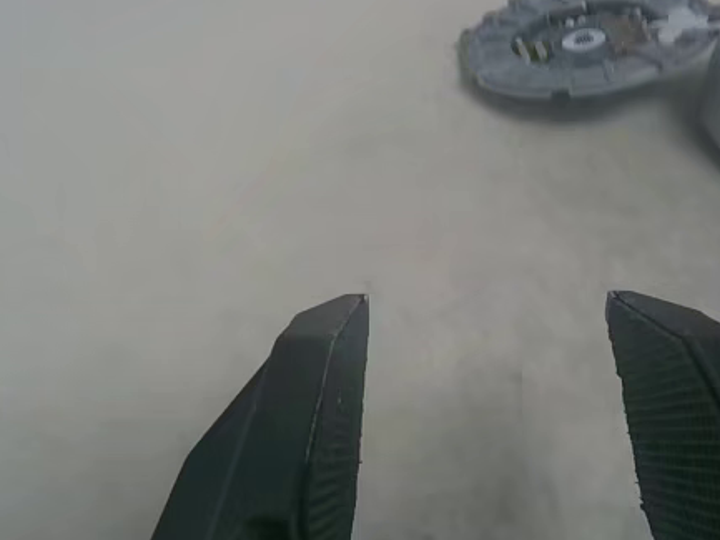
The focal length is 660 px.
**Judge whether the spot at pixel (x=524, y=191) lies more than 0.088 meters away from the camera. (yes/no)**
yes

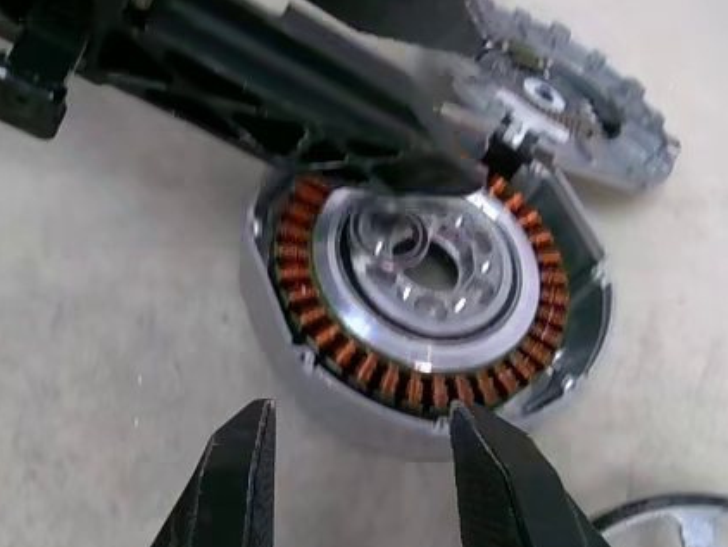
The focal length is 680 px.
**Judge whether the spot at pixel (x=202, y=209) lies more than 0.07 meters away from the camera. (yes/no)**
yes

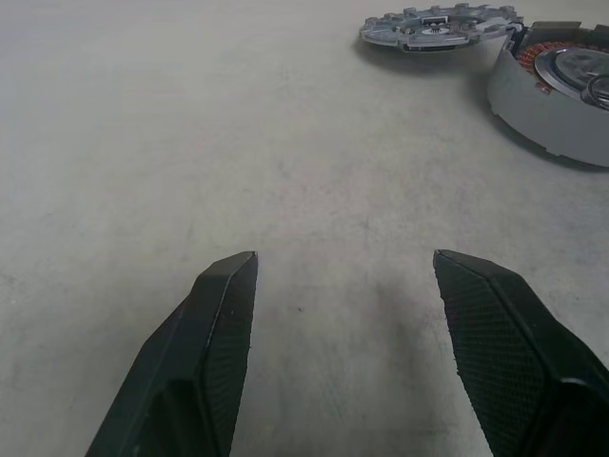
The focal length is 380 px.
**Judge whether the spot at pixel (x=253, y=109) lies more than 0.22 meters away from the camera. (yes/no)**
no

